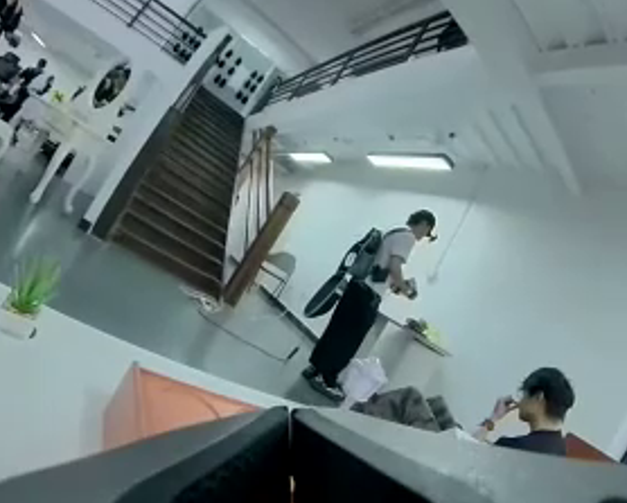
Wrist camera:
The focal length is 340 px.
est. distance the point at (55, 240) to the point at (461, 125) (m) = 3.43
lens-to-point at (217, 334) distance (m) = 2.45
the point at (461, 125) observed depth (m) = 2.89
range to the point at (528, 23) (m) = 1.56
extra camera distance the point at (524, 190) compared to the point at (32, 201) (m) = 0.60
depth reading for the point at (55, 240) (m) = 1.98
depth reading for the point at (389, 343) (m) = 2.89
point-to-point distance the point at (528, 23)–the point at (524, 190) (m) = 1.58
